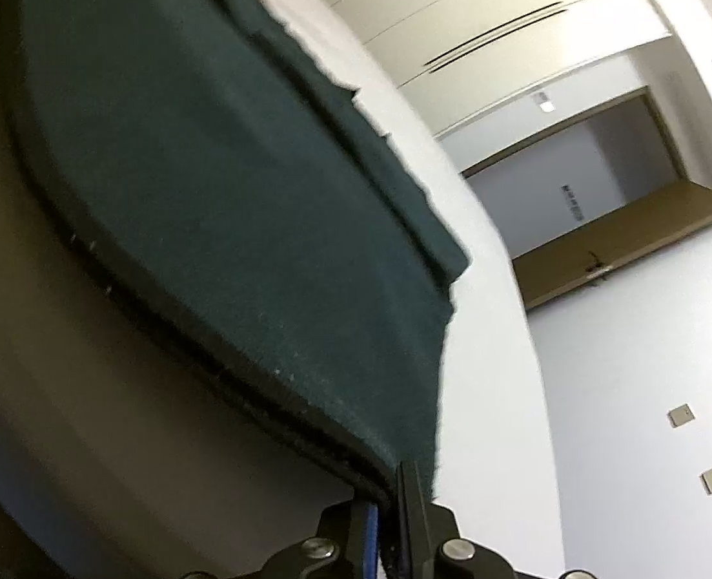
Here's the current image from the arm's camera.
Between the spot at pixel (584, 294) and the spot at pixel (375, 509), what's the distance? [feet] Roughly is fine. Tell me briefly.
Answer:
Around 9 ft, point to point.
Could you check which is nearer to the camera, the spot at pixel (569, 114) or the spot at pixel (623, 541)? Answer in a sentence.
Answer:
The spot at pixel (623, 541) is in front.
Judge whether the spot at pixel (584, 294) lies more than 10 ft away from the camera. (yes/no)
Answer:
No.
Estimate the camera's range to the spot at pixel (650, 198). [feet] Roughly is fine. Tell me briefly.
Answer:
Somewhere near 9 ft.
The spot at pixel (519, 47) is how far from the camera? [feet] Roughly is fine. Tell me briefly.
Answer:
Close to 7 ft.
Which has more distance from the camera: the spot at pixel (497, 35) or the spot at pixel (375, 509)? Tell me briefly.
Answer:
Probably the spot at pixel (497, 35).
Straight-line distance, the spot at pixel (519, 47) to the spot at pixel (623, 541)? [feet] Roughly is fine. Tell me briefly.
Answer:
roughly 10 ft
